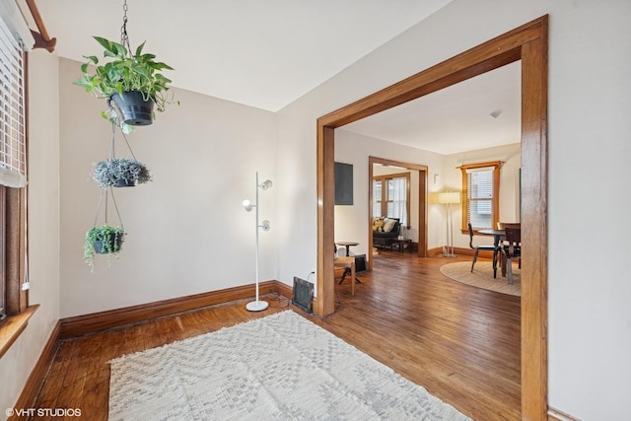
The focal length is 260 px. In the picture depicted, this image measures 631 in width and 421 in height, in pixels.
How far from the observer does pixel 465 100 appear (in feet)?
11.2

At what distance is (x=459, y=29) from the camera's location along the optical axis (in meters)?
1.71

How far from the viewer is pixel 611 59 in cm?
118

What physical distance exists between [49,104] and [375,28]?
2.69 metres

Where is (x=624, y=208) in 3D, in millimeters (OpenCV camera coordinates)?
(1356, -9, 1148)

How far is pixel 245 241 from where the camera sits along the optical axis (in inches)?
137

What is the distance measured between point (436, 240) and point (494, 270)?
7.45ft

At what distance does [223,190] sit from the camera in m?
3.32

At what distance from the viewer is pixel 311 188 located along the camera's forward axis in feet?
10.2

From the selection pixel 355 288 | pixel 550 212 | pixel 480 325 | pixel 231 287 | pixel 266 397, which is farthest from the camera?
pixel 355 288

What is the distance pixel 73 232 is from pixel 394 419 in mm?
3046

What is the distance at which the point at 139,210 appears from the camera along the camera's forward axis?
278 cm

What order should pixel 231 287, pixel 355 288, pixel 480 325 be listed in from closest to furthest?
pixel 480 325 < pixel 231 287 < pixel 355 288

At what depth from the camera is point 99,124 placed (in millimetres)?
2564

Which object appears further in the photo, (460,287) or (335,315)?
(460,287)

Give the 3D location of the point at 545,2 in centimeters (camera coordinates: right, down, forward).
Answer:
(120, -108, 136)

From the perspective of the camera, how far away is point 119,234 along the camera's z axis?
1.71m

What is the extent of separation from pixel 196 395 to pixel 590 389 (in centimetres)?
212

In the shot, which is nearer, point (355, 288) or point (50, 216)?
point (50, 216)

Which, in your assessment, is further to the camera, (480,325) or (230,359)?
(480,325)

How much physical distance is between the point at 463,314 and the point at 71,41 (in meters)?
4.61

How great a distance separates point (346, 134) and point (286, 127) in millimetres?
1629

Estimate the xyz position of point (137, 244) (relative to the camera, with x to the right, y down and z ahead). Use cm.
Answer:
(-188, 35, 277)
